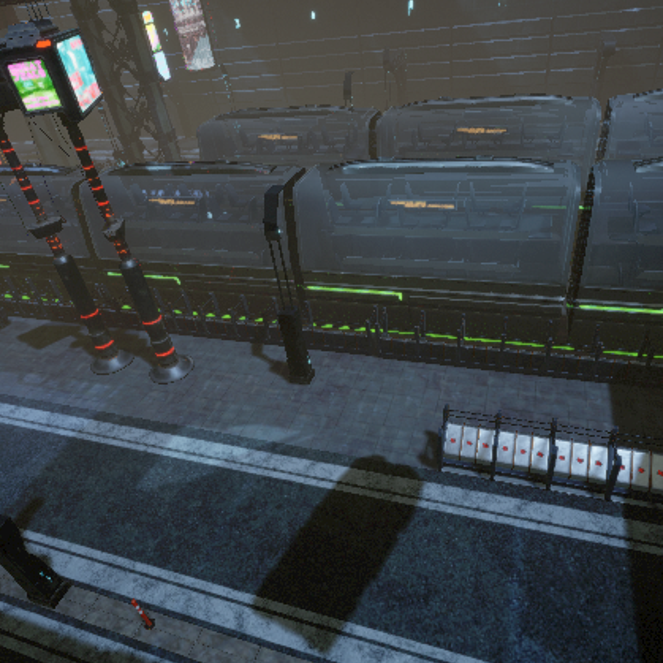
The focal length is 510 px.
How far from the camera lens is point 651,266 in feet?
48.7

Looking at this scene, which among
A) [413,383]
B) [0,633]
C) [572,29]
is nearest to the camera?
[0,633]

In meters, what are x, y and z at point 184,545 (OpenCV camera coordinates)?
(-3.28, 4.78, 11.21)

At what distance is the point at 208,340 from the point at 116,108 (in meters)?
17.8

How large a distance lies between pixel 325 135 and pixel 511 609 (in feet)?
64.5

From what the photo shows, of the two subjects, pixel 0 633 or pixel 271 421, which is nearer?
pixel 0 633

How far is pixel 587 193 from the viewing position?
1419cm

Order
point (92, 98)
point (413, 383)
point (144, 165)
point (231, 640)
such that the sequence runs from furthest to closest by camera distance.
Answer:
1. point (144, 165)
2. point (413, 383)
3. point (92, 98)
4. point (231, 640)

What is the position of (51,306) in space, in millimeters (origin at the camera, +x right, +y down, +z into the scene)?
(-10777, -943, 19791)

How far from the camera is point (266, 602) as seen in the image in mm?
9913

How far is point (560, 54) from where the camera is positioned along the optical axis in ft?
102

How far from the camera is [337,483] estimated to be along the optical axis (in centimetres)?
1204

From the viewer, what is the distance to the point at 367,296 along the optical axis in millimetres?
16338

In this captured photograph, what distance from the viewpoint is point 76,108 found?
36.2 feet

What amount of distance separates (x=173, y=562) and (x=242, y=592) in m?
1.83

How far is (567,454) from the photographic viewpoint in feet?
36.6

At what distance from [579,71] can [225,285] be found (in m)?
27.1

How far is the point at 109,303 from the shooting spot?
19.8m

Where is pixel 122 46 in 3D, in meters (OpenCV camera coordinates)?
(-10.68, -14.56, 26.71)

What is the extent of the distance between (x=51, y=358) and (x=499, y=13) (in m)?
31.3

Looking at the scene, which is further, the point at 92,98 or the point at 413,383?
the point at 413,383

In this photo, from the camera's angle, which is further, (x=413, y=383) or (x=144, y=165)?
(x=144, y=165)

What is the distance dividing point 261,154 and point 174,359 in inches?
478
